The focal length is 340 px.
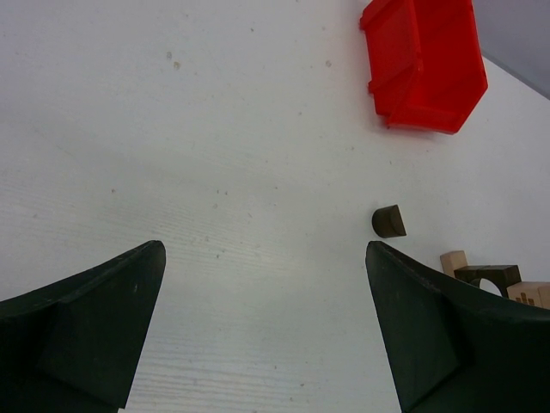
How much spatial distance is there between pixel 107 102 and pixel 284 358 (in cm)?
27.3

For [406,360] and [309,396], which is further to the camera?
[309,396]

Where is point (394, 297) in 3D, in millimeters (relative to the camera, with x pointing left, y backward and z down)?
(-39, -116, 31)

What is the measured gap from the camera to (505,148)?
544mm

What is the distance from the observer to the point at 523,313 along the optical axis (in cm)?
6.6

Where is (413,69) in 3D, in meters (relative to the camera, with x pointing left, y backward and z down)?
(-0.144, -0.360, -0.151)

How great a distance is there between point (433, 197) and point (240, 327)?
305mm

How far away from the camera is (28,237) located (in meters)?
0.24

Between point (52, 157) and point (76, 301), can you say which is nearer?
point (76, 301)

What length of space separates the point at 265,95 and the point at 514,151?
457 mm

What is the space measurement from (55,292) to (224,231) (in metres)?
0.22

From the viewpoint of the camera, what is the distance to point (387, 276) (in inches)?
4.85

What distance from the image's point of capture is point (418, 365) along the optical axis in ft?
0.32

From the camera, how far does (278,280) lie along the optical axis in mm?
321

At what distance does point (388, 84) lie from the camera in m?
0.40

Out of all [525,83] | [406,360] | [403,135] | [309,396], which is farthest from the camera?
[525,83]

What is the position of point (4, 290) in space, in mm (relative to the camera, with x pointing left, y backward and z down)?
(190, -228, 56)

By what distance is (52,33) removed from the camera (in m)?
0.27

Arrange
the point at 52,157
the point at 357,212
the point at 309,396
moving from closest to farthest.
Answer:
the point at 52,157
the point at 309,396
the point at 357,212

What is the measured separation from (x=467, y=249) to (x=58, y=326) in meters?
0.49

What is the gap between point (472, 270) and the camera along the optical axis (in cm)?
40.6

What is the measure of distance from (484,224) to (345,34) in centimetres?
33.0

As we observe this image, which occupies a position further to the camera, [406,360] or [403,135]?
[403,135]
